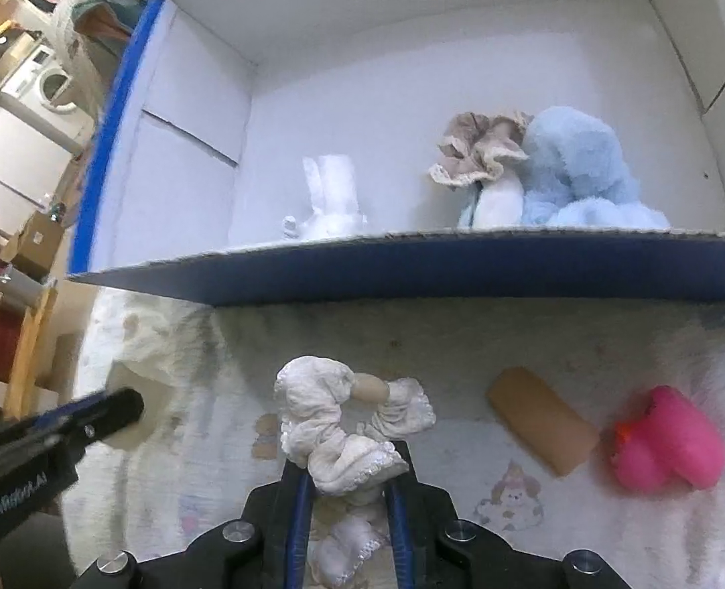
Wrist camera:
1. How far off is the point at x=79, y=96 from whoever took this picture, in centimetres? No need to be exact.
76 cm
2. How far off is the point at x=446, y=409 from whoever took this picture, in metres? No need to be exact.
0.18 m
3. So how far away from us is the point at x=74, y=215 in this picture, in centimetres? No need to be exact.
181 cm
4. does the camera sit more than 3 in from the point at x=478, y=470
yes
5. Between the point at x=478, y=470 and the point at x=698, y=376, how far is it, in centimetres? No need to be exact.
11 cm
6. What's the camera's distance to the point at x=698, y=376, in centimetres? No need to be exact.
14 cm
